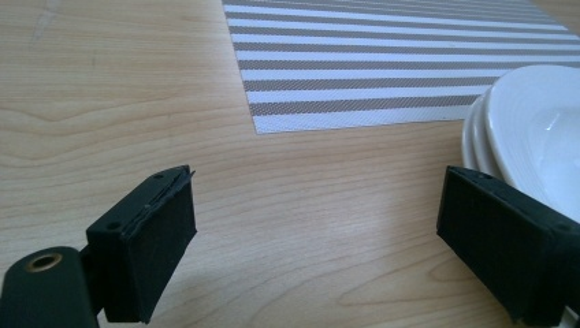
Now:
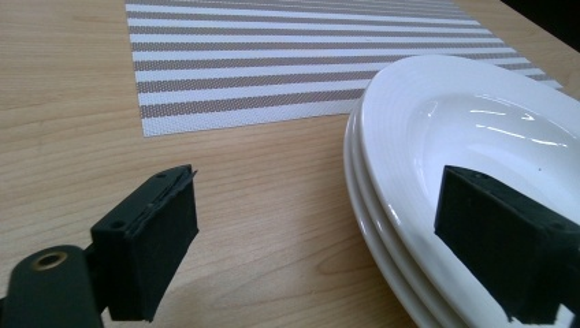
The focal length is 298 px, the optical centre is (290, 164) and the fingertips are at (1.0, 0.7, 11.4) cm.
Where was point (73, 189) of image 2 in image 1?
[203, 179]
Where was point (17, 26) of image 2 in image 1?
[138, 25]
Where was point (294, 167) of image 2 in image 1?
[397, 172]
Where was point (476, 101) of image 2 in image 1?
out of view
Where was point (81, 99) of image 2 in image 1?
[198, 94]
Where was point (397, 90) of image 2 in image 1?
[518, 99]
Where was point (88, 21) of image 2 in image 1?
[194, 20]
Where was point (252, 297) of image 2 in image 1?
[373, 296]
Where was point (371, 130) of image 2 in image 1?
[499, 134]
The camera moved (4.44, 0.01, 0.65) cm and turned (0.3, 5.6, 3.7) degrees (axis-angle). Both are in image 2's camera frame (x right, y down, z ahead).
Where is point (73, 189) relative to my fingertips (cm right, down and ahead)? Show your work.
In image 1: (203, 179)
Lens distortion: small
Corrected for the turn = (203, 179) rotated by (-0.3, -5.6, -3.7) degrees = (172, 188)
Shift in x = 172 − 73 = 99 px
Pixels from centre = 172 − 290 = -118 px
Depth = (focal length × move right − pixels from centre × move ahead) / shift = (298 × 4.44 − (-118) × 0.65) / 99 = (1323.12 − (-76.7)) / 99 = 1399.82 / 99 = 14.1 cm
Right of the camera = (x − centre x) × depth / focal length = (73 − 290) × 14.1 / 298 = -10.3 cm
Down from the camera = (y − centre y) × depth / focal length = (189 − 164) × 14.1 / 298 = 1.2 cm
Offset = (right, down, depth) − fingertips = (-10.3, 1.2, 14.1) − (1.0, 0.7, 11.4) = (-11.3, 0.5, 2.7) cm
Is that point where the fingertips would close? no
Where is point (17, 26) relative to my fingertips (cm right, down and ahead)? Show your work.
In image 1: (138, 25)
Lens distortion: small
Corrected for the turn = (138, 25) rotated by (-0.3, -5.6, -3.7) degrees = (90, 30)
Shift in x = 90 − 17 = 73 px
Pixels from centre = 90 − 290 = -200 px
Depth = (focal length × move right − pixels from centre × move ahead) / shift = (298 × 4.44 − (-200) × 0.65) / 73 = (1323.12 − (-130)) / 73 = 1453.12 / 73 = 19.9 cm
Right of the camera ≈ -18.4 cm
Down from the camera ≈ -9.3 cm
Offset = (right, down, depth) − fingertips = (-18.4, -9.3, 19.9) − (1.0, 0.7, 11.4) = (-19.4, -10.0, 8.5) cm
Is that point where the fingertips would close? no
